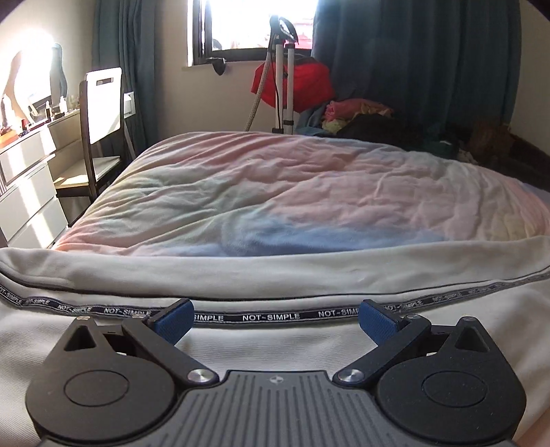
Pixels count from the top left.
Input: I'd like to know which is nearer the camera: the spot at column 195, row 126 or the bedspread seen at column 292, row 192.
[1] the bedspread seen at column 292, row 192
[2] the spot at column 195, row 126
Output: 1
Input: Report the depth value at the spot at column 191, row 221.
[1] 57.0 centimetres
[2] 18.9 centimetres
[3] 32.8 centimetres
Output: 3
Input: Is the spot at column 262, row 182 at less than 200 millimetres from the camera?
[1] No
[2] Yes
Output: 1
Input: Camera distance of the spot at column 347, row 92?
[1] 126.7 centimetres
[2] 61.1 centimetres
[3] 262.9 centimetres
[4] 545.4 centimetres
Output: 1
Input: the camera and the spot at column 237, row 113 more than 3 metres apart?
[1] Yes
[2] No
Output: 2
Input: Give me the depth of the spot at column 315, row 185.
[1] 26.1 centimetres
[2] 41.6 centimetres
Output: 2
